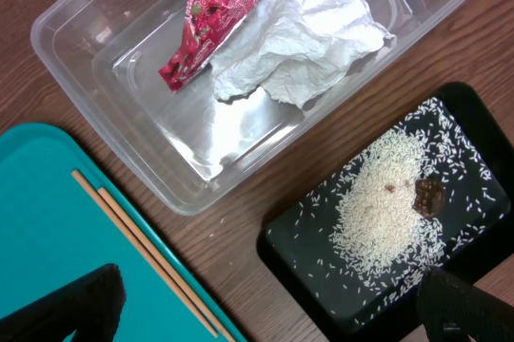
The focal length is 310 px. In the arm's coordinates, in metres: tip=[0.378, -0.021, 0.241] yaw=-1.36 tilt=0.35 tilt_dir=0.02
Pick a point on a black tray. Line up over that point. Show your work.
Black tray: at (512, 231)
Spot straight below the gripper: (254, 181)
Gap right in the image ≈ 0.289 m
Gap up in the image ≈ -0.054 m
Image right, in the arm's axes = (cos(yaw), sin(yaw)) = (cos(-1.36), sin(-1.36)) = (0.209, -0.978)
Image up, in the arm's axes = (-sin(yaw), cos(yaw)) = (0.978, 0.209)
Move = gap right * image right + gap up * image up = 0.289 * (0.209, -0.978) + (-0.054) * (0.978, 0.209) = (0.008, -0.294) m
Goal = tip + move = (0.378, -0.021) + (0.008, -0.294) = (0.386, -0.315) m
Distance to move = sqrt(0.008^2 + (-0.294)^2) = 0.294 m
Lined up to begin with (within 0.02 m)? 0.294 >= 0.02, so no
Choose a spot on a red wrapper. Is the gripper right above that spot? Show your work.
Red wrapper: at (213, 15)
Spot straight below the gripper: (254, 181)
Gap right in the image ≈ -0.039 m
Gap up in the image ≈ 0.161 m
Image right, in the arm's axes = (cos(yaw), sin(yaw)) = (cos(-1.36), sin(-1.36)) = (0.209, -0.978)
Image up, in the arm's axes = (-sin(yaw), cos(yaw)) = (0.978, 0.209)
Move = gap right * image right + gap up * image up = -0.039 * (0.209, -0.978) + 0.161 * (0.978, 0.209) = (0.149, 0.072) m
Goal = tip + move = (0.378, -0.021) + (0.149, 0.072) = (0.527, 0.051) m
Distance to move = sqrt(0.149^2 + 0.072^2) = 0.165 m
Lined up (within 0.02 m)? 0.165 >= 0.02, so no
